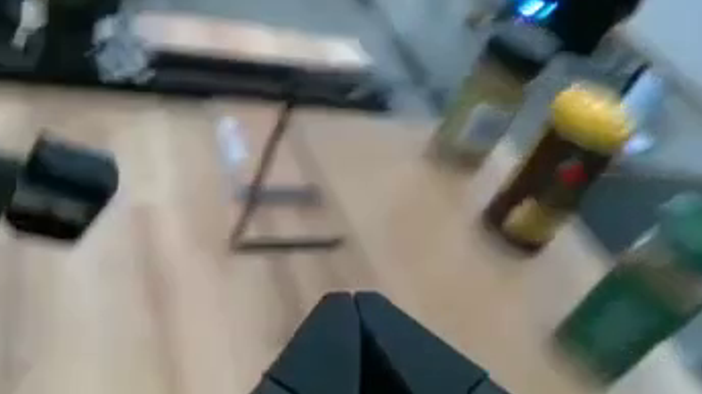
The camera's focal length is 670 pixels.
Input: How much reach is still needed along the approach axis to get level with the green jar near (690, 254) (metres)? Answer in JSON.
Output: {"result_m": 0.203}
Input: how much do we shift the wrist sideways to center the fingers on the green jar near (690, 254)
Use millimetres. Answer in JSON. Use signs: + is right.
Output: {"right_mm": 188}
